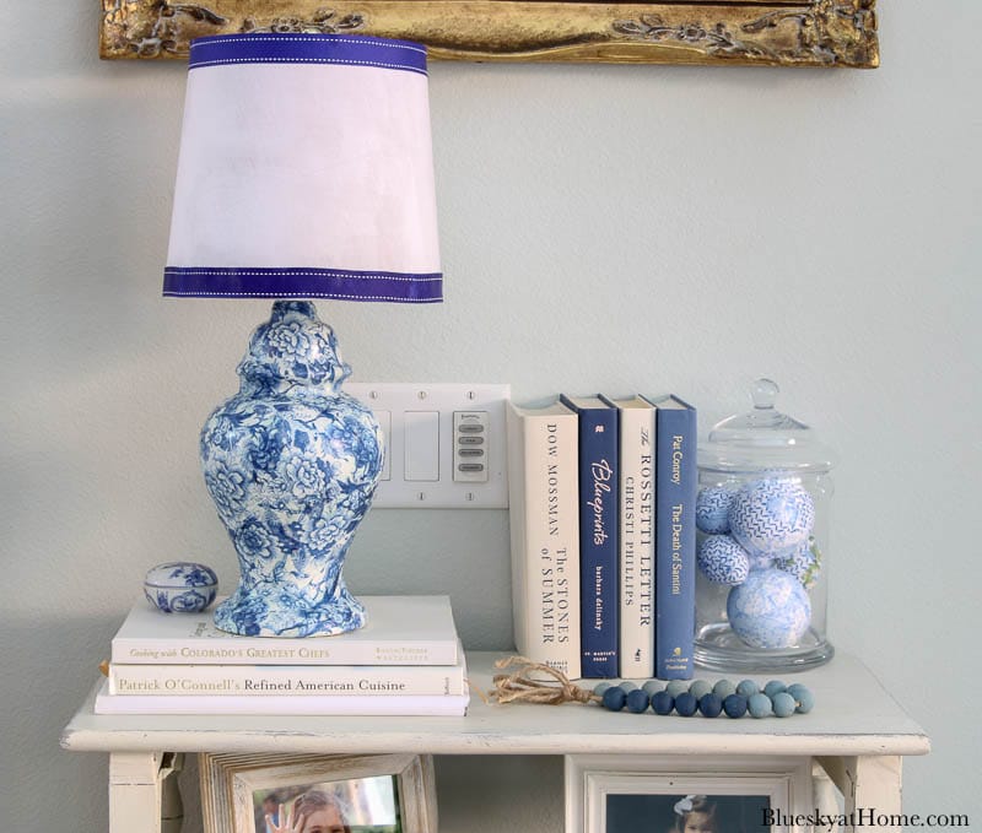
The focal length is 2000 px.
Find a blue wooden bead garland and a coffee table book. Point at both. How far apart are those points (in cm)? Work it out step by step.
Blue wooden bead garland: pixel (652, 693), depth ≈ 166.9 cm
Coffee table book: pixel (289, 680), depth ≈ 163.5 cm
Gap in the image plane ≈ 30.1 cm
Depth gap = 166.9 - 163.5 = 3.4 cm
Total distance = √(gap in the image plane² + depth gap²) = √(30.1² + 3.4²) = 30.3 cm
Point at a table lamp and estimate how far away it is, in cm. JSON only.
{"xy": [296, 239], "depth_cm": 157.2}
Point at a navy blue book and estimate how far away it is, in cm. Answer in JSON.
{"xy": [597, 534], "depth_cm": 173.0}
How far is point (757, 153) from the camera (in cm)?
186.2
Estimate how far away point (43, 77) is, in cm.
182.9
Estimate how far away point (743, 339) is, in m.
1.88
